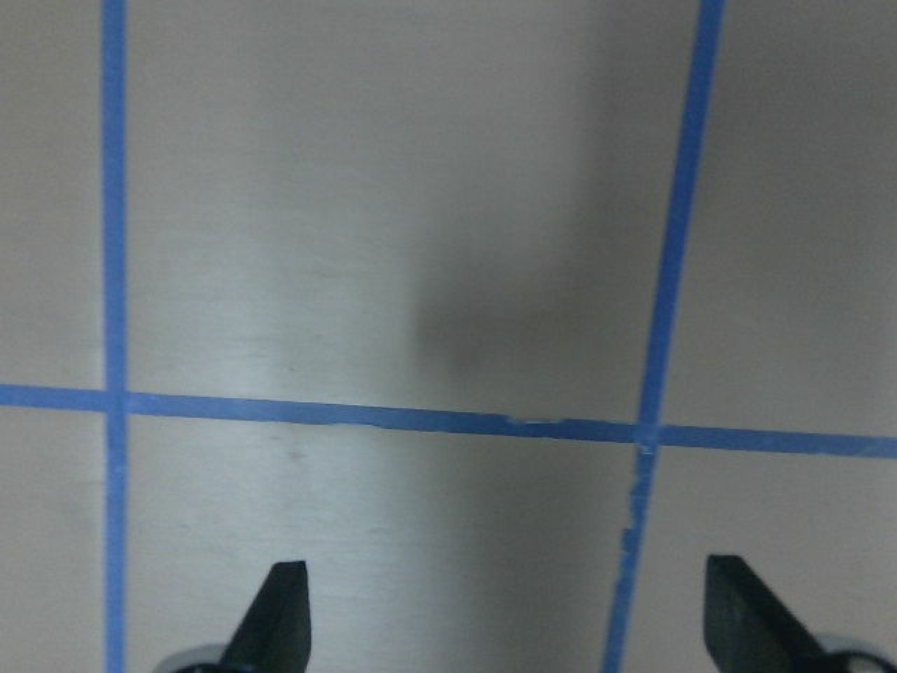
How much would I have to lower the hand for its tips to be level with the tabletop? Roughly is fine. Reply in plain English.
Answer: The tips are 5 inches up.
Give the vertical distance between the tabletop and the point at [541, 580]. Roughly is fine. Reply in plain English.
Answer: It's 0 inches up.
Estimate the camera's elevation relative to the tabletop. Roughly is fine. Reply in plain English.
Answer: The camera is at 11 inches.
